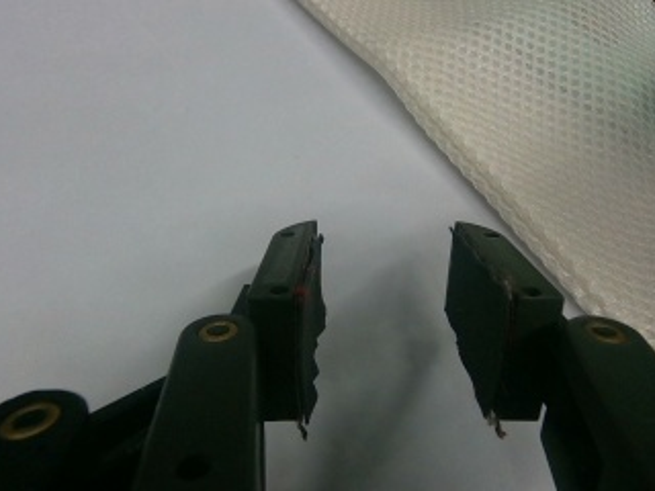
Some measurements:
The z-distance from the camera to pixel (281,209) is fourteen centimetres.
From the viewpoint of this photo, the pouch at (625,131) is fifteen centimetres away.
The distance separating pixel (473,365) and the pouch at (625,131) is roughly twelve centimetres.
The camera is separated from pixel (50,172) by fourteen centimetres.
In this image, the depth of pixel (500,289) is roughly seven centimetres.
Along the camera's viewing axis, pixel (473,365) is eight centimetres out.
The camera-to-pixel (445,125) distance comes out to fifteen centimetres.
